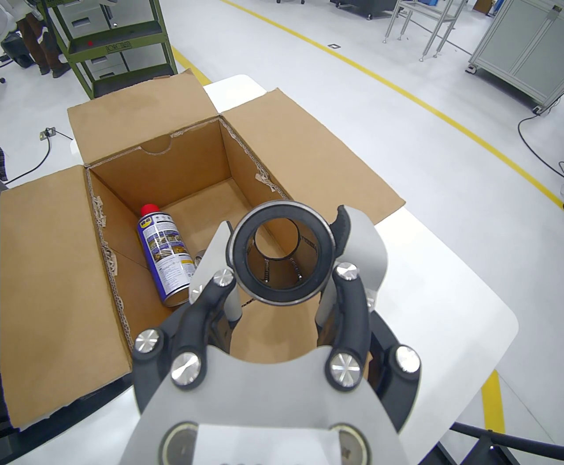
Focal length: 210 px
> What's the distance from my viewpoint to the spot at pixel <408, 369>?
roughly 6.3 centimetres
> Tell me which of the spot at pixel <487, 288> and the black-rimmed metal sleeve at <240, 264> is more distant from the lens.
the spot at pixel <487, 288>
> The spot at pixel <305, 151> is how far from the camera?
roughly 31.1 centimetres
